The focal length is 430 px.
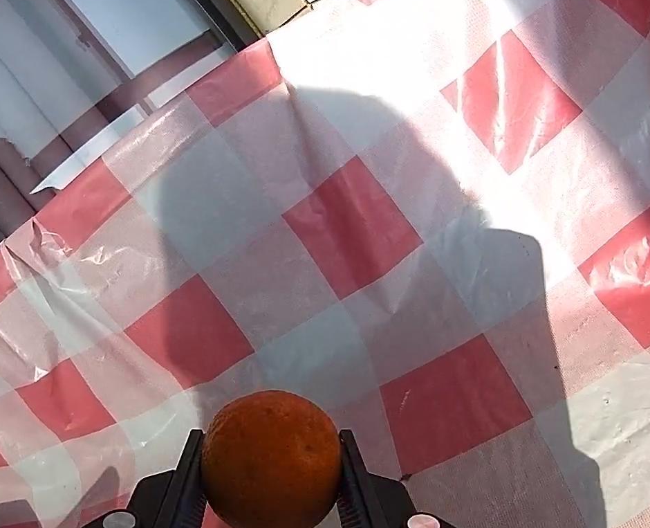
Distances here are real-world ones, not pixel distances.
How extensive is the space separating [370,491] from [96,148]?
52.7 centimetres

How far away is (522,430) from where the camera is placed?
5.44 inches

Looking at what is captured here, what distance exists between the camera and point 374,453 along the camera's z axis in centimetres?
16.4

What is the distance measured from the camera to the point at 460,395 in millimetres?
168

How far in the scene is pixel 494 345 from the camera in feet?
0.588

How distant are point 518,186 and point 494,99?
0.045 m

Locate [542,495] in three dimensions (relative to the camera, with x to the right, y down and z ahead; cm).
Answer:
(7.6, 7.2, 11.3)

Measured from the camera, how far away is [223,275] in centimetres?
22.3

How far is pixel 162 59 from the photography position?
449 mm

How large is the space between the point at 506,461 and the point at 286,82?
18.9 centimetres

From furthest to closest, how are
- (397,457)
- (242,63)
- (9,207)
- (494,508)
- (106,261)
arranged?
(9,207) → (106,261) → (242,63) → (397,457) → (494,508)

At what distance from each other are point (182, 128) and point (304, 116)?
6.0cm

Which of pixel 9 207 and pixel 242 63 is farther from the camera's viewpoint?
pixel 9 207

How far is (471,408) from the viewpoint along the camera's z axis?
0.159 metres

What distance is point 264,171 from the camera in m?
0.209

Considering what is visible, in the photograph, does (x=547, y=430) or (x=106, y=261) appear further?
(x=106, y=261)

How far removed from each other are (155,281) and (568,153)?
0.224 meters

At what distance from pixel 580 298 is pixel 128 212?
22.7 cm

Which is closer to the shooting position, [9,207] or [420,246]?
[420,246]

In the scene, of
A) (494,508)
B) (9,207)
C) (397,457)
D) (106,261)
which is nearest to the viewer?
(494,508)

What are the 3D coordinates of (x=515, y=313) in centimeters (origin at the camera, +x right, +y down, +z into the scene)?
(9.0, 2.0, 18.5)

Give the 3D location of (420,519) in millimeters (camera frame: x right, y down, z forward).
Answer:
(21, 51, 74)

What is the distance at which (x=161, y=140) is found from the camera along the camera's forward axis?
0.199m
